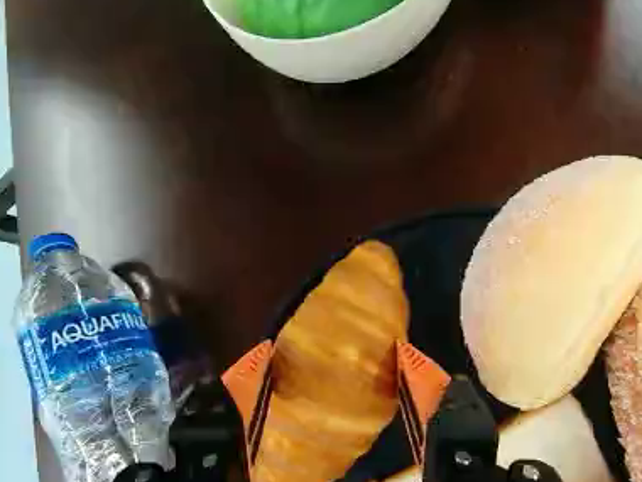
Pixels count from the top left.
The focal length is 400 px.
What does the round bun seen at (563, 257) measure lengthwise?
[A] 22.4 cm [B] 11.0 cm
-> [B]
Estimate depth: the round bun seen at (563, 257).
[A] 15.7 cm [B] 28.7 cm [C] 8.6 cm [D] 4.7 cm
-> [A]
